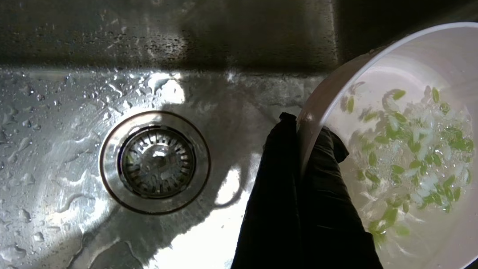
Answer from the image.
width of the round drain @ (155,154) in scene = 0.115 metres
depth of the round drain @ (155,154) = 0.324 metres
